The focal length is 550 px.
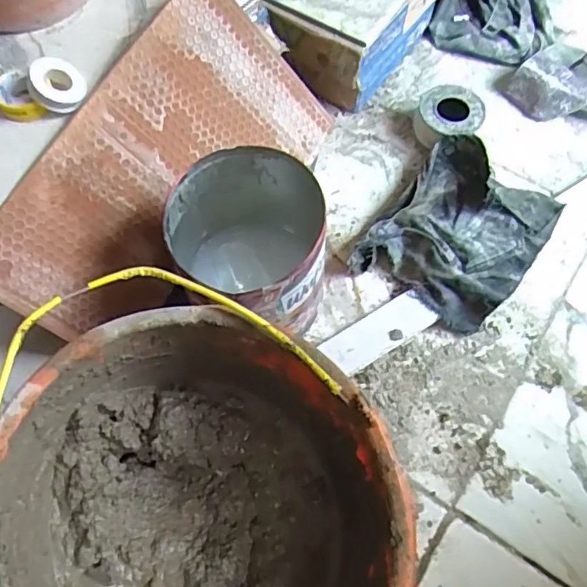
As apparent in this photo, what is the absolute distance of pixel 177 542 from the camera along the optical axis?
0.429 metres

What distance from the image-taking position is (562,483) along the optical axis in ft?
1.778

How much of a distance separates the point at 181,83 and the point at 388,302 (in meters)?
0.319

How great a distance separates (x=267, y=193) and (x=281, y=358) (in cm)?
21.8

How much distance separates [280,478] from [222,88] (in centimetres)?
40.3

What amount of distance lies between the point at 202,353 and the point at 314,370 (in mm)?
97

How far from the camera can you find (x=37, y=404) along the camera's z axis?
1.215ft

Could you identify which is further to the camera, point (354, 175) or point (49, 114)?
point (354, 175)

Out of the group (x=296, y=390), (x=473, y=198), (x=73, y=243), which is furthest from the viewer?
(x=473, y=198)

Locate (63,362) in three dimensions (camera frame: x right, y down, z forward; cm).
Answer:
(-15.8, 4.7, 37.5)

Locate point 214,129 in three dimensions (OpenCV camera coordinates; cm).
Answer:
(-8.6, -18.0, 59.8)

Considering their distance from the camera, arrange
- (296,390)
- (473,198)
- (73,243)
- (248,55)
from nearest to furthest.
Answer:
(296,390) → (73,243) → (248,55) → (473,198)

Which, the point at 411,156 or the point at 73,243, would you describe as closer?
the point at 73,243

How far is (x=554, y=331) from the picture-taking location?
61.4 cm

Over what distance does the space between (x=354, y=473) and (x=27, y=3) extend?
1.793ft

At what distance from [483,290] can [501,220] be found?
4.51 inches

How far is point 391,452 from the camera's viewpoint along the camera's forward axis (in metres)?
0.362

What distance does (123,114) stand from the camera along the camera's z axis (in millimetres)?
533

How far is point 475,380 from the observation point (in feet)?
1.925

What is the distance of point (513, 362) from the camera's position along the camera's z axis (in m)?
0.598

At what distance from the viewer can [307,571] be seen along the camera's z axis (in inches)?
16.01

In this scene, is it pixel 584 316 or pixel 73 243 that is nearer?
pixel 73 243

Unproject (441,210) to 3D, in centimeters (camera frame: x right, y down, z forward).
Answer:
(18.1, -10.2, 67.6)
